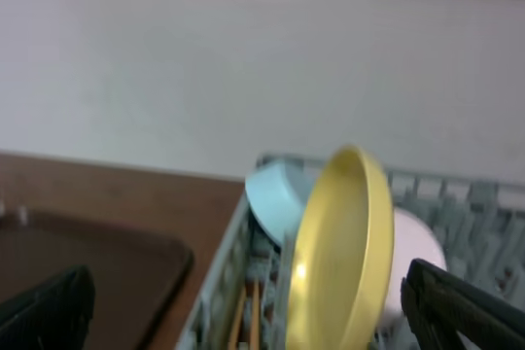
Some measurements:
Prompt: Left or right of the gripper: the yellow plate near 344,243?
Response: Hmm, right.

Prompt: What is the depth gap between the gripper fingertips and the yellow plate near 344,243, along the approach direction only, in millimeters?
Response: 160 mm.

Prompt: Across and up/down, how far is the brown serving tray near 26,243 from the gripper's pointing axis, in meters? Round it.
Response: Shift 0.29 m to the left and 0.19 m down.

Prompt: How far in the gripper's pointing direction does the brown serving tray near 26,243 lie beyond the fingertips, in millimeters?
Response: Approx. 268 mm.

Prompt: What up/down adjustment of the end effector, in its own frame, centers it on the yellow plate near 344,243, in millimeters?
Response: In the tool frame, the vertical correction needed to align with the yellow plate near 344,243 is 104 mm down.

